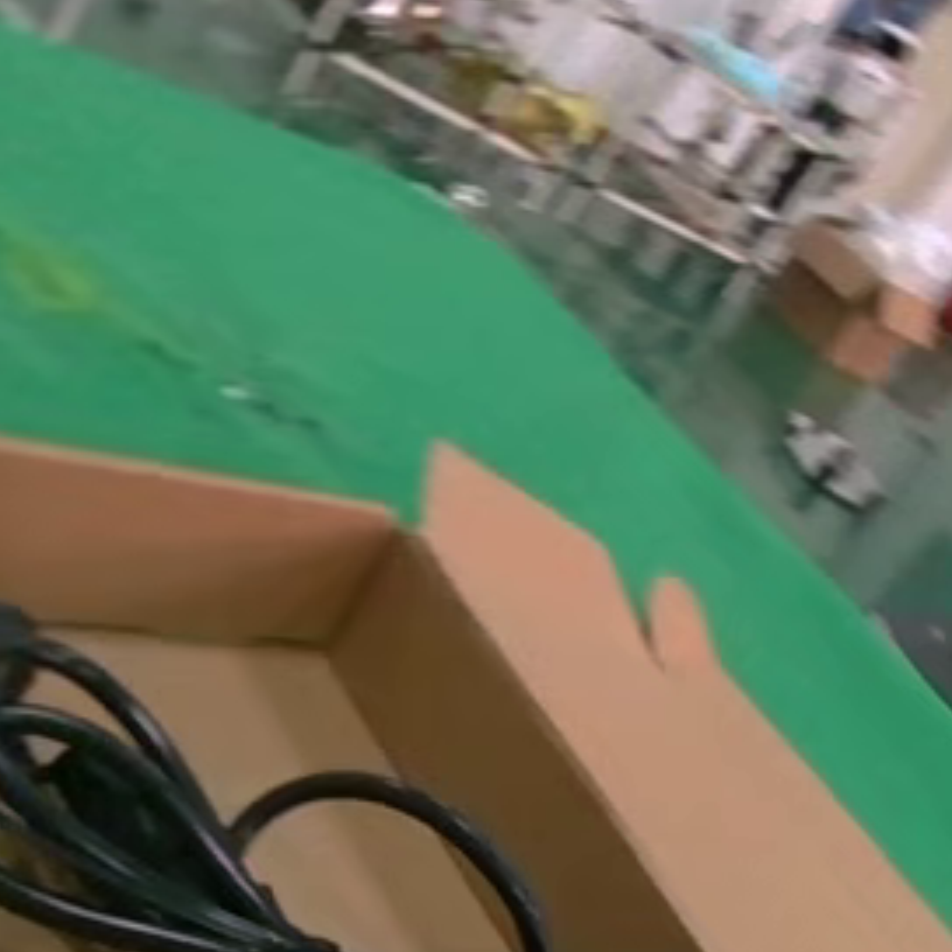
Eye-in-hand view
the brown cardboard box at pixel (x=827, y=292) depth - 546.3 centimeters
